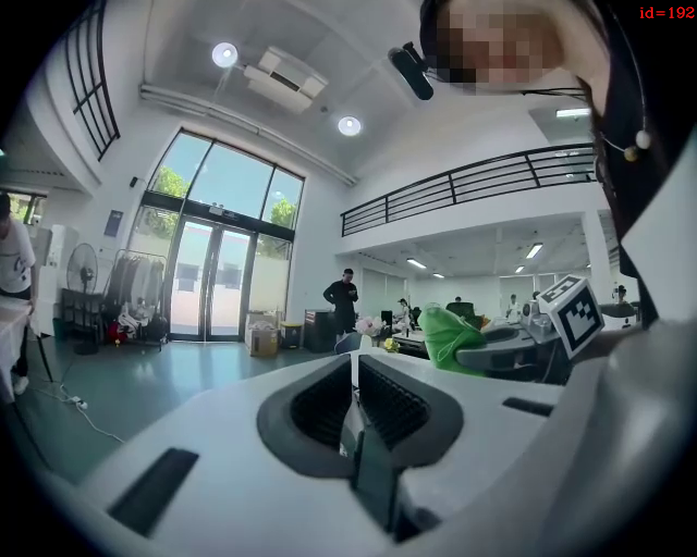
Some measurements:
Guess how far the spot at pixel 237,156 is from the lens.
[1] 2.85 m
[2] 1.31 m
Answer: [1] 2.85 m
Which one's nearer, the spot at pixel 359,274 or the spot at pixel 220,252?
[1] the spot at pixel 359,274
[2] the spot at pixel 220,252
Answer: [2] the spot at pixel 220,252
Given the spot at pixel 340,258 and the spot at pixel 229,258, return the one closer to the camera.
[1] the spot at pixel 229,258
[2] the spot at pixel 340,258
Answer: [1] the spot at pixel 229,258
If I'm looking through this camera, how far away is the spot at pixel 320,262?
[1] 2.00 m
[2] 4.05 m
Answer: [2] 4.05 m
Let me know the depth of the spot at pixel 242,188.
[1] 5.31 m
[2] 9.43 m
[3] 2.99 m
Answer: [3] 2.99 m
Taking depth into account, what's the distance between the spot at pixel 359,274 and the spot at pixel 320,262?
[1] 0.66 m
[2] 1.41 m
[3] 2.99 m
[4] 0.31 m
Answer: [2] 1.41 m
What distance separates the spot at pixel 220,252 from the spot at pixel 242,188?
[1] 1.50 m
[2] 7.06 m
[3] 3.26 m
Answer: [1] 1.50 m
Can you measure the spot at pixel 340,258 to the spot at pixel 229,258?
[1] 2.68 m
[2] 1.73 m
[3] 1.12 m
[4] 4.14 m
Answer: [1] 2.68 m
